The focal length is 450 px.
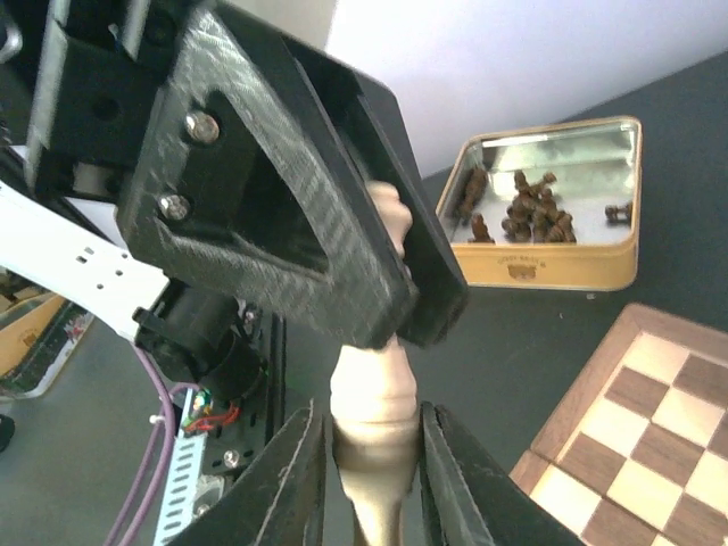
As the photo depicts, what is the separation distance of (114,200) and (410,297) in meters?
0.095

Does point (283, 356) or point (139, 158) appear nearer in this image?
point (139, 158)

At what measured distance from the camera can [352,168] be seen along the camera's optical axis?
0.091 meters

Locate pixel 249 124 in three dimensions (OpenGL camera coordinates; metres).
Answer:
(-0.023, 0.031, -0.093)

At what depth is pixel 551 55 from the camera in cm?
59.3

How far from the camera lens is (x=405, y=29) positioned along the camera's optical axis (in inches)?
21.82

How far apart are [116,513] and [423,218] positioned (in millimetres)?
506

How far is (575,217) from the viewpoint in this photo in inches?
18.04

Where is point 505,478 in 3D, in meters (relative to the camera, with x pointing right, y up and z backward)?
(0.020, -0.028, -0.062)

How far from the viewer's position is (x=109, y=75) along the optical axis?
10.4cm

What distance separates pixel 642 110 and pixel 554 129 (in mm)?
134

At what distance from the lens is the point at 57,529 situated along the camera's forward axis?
1.538 feet

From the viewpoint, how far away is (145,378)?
1.906 feet

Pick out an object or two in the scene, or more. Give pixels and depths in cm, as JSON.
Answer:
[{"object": "gold tin", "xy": [546, 215], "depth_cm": 45.2}]

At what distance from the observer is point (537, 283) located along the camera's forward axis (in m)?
0.417

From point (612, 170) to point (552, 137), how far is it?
0.074 meters

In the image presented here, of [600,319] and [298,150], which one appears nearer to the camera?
[298,150]

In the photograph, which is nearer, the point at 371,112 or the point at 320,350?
the point at 371,112
